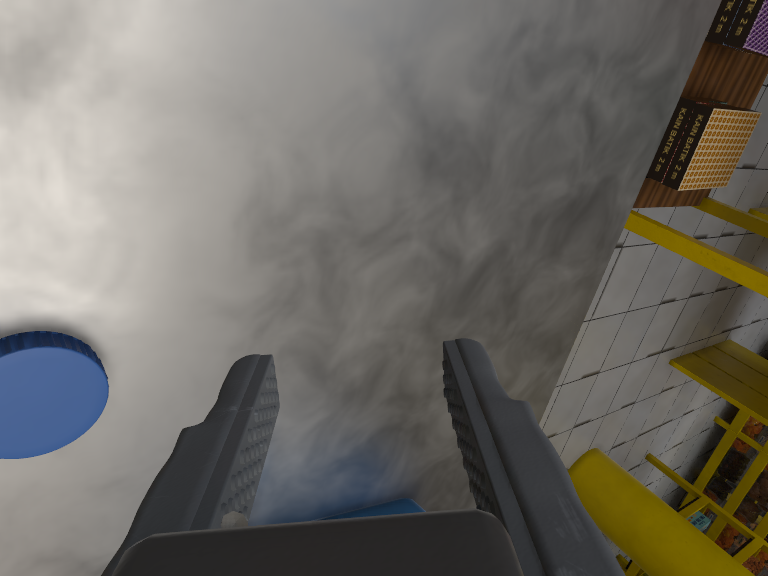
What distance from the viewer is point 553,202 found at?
482mm

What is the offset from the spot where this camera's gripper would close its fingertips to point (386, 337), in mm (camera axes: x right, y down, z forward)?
(9, 13, 276)

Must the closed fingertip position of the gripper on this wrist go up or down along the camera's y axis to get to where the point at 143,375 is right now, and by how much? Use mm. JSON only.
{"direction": "down", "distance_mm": 25}

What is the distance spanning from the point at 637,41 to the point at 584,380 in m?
2.544

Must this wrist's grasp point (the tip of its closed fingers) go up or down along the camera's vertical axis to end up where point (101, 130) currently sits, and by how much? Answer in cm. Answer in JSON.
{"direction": "up", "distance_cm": 9.4}

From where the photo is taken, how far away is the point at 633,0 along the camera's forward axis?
1.376ft

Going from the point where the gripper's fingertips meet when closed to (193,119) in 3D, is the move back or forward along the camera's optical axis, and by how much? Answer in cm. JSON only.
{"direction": "forward", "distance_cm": 11.4}

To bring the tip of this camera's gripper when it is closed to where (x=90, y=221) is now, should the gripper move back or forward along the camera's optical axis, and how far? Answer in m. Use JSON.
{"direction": "forward", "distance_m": 0.110}

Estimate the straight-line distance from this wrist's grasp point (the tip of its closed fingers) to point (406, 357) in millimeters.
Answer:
305

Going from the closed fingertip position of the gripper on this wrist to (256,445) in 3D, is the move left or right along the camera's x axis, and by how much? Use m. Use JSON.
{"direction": "left", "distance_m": 0.022}

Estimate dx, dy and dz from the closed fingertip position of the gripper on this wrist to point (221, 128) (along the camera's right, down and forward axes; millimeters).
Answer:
(-74, -103, 124)

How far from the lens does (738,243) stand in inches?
120.99

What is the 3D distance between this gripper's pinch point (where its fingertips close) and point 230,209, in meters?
0.180

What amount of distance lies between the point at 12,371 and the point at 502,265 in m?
0.347

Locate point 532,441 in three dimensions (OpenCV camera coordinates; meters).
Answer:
(0.028, 0.029, 0.112)

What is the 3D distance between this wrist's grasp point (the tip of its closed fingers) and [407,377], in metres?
0.321

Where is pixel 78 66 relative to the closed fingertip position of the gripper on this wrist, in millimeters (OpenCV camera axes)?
(-120, -116, 77)

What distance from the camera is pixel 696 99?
1.595m

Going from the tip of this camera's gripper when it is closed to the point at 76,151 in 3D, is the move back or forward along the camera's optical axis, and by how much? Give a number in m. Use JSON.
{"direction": "forward", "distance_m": 0.092}

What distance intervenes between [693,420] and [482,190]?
4489 millimetres
